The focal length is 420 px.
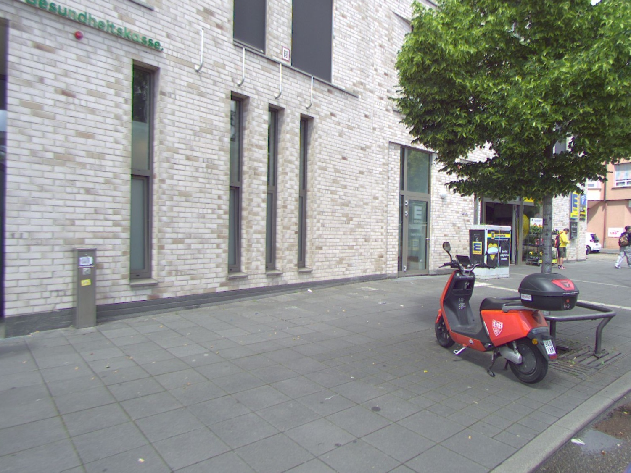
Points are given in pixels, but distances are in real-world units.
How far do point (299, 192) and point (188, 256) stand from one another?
120 inches

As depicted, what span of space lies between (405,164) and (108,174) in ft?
26.3

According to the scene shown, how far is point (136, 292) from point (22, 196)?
1939mm

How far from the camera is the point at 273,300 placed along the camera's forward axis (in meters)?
7.92

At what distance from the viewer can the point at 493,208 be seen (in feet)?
72.0

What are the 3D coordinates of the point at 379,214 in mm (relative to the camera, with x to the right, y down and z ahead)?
(1717, -561, 11010)

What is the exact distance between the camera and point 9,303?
5.23 meters

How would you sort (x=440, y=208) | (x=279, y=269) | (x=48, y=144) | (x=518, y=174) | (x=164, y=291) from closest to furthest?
(x=518, y=174) → (x=48, y=144) → (x=164, y=291) → (x=279, y=269) → (x=440, y=208)

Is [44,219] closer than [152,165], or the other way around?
[44,219]

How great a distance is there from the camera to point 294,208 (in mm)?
8752

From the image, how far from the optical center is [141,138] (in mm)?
6643

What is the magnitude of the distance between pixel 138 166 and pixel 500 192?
5.31 m

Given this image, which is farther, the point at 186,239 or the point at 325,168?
the point at 325,168

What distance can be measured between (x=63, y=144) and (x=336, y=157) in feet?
18.6

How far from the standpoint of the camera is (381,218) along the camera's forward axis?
11.1 metres

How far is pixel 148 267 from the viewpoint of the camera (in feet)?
22.1

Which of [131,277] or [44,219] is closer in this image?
[44,219]

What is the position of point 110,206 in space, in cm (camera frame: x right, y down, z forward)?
(-296, -42, 612)

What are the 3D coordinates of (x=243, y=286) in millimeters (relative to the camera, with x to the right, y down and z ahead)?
(-1347, 898, 7870)

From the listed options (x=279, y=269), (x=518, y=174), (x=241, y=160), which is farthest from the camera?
(x=279, y=269)

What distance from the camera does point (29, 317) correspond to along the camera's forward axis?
538 centimetres

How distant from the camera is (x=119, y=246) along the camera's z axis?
20.4 feet

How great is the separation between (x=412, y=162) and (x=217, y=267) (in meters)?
8.12
